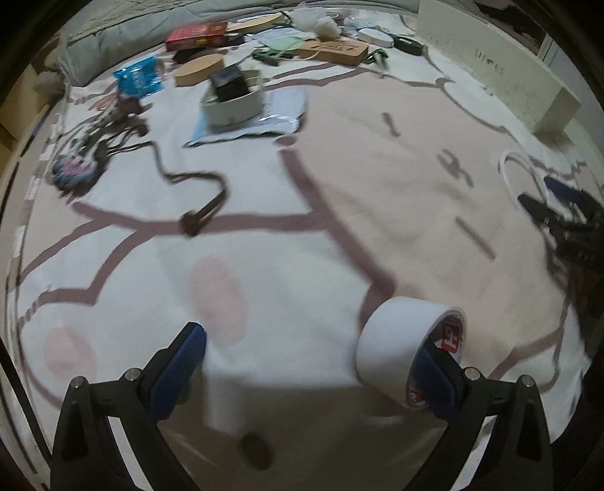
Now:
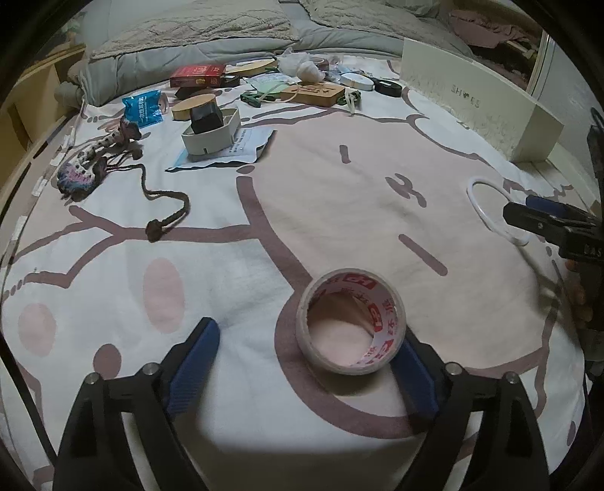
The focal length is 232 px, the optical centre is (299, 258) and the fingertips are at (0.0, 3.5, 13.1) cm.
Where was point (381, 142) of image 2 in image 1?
[420, 111]
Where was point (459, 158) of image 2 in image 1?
[490, 131]
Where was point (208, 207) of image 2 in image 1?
[252, 189]
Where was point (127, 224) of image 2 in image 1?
[150, 217]
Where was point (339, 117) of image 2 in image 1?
[370, 79]
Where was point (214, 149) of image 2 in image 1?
[242, 118]
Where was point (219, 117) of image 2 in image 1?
[244, 81]
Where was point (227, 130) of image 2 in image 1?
[257, 95]
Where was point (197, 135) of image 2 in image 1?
[222, 103]
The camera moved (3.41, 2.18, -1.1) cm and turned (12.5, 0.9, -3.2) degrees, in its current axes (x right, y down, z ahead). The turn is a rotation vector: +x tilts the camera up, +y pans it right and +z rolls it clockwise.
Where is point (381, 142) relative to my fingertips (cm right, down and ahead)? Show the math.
Same point in image 1: (420, 111)
Lens distortion: too large to triangulate
Depth ~ 19.5 cm
Right of the camera ~ 7.9 cm
Down from the camera ~ -11.3 cm
Offset = (right, down, depth) - fingertips = (7.9, -11.3, 19.5) - (0.0, 3.5, 13.1) = (7.9, -14.8, 6.4) cm
Between the fingers? no
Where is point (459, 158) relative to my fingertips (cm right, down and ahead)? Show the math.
Same point in image 1: (490, 131)
Lens distortion: too large to triangulate
Depth ~ 19.5 cm
Right of the camera ~ 17.7 cm
Down from the camera ~ -11.2 cm
Offset = (right, down, depth) - fingertips = (17.7, -11.2, 19.5) - (0.0, 3.5, 13.1) = (17.7, -14.7, 6.4) cm
Between the fingers? no
